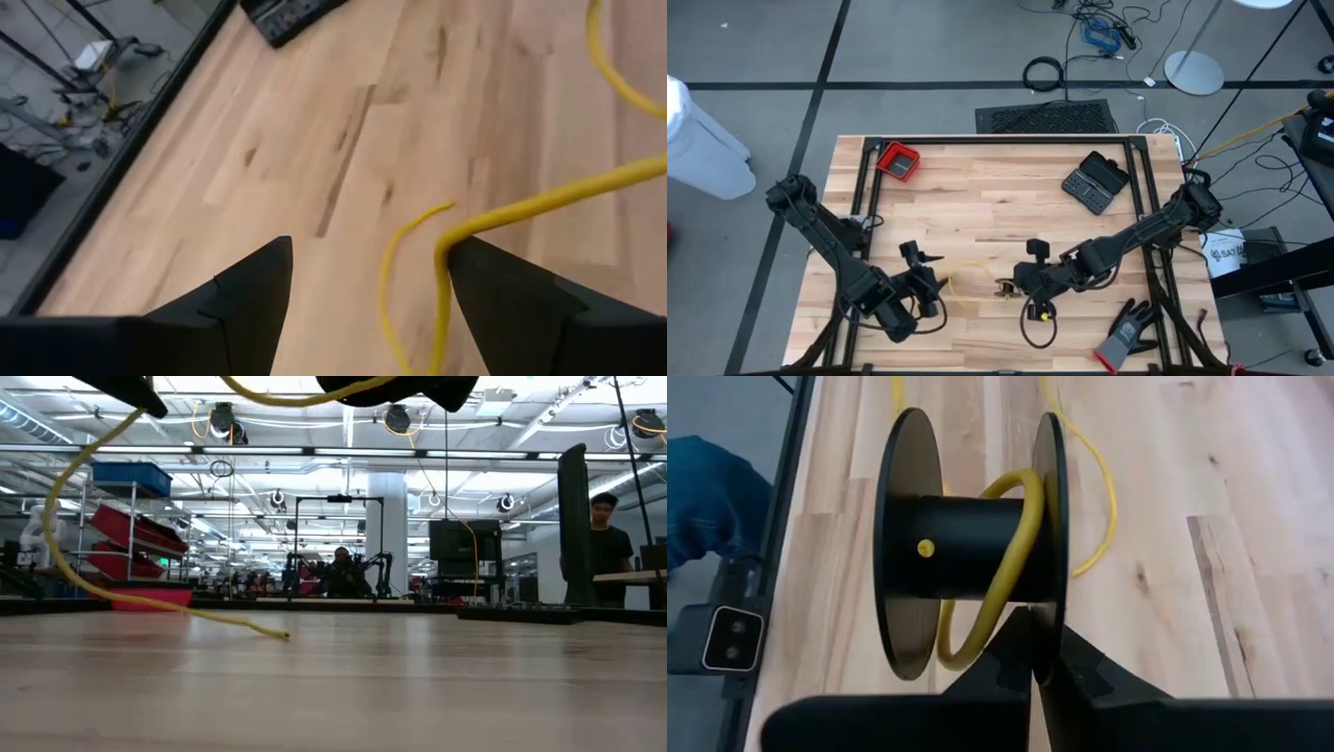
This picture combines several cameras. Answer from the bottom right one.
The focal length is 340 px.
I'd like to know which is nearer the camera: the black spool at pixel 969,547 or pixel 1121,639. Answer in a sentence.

The nearer to the camera, of the black spool at pixel 969,547 and pixel 1121,639, is the black spool at pixel 969,547.

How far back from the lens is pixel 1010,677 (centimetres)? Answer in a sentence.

Pixel 1010,677 has a depth from the camera of 6.4 centimetres.

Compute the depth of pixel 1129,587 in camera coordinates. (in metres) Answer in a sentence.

Along the camera's viewing axis, pixel 1129,587 is 0.281 metres out.

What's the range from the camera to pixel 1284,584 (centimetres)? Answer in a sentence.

Pixel 1284,584 appears at a camera distance of 27.9 centimetres.

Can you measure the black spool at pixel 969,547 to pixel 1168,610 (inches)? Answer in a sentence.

In the real scene, the black spool at pixel 969,547 and pixel 1168,610 are separated by 9.1 inches, point to point.

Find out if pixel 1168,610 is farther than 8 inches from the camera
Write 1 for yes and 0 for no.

1

